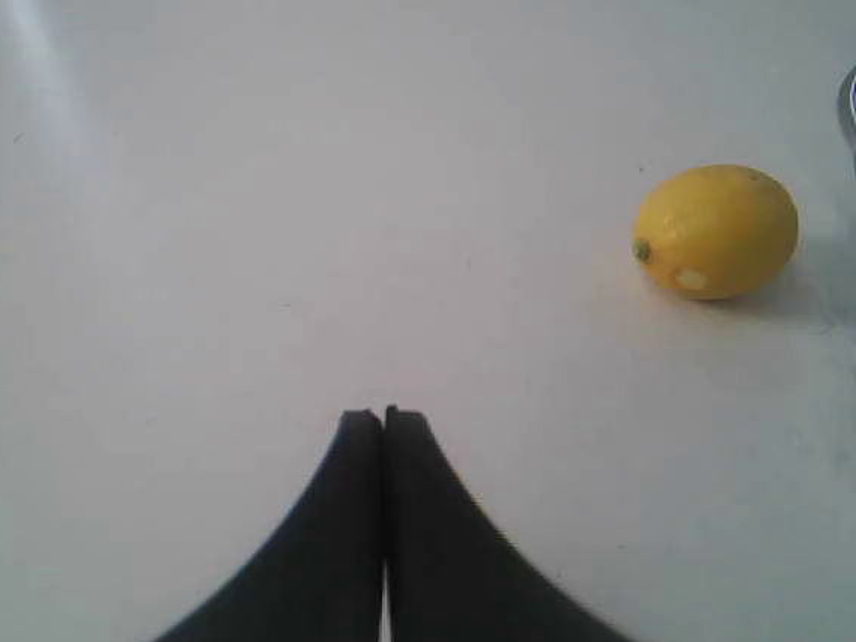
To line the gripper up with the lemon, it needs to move 13 centimetres to the right.
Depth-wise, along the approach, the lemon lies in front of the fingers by 17 centimetres.
